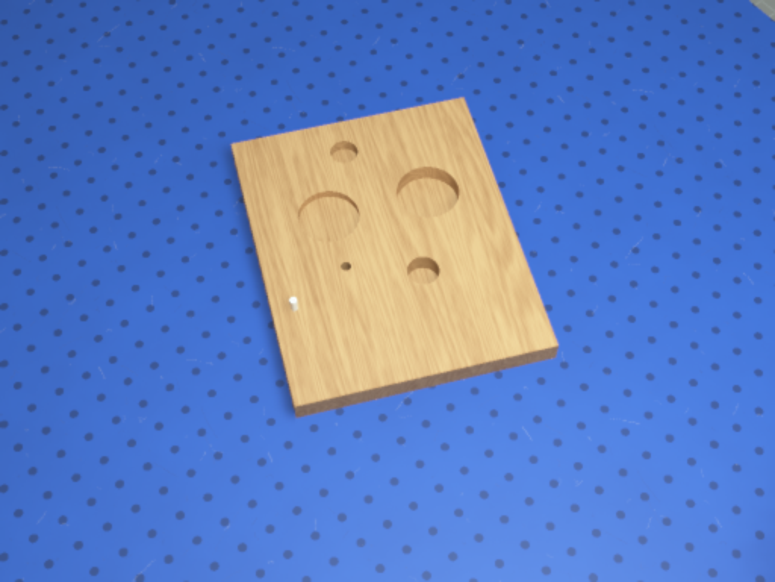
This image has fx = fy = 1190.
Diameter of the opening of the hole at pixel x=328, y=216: 4cm
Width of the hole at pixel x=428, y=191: 4cm
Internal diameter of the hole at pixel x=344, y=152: 2cm
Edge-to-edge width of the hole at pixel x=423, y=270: 2cm
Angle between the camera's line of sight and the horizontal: 58 deg
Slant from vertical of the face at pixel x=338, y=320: 90 deg
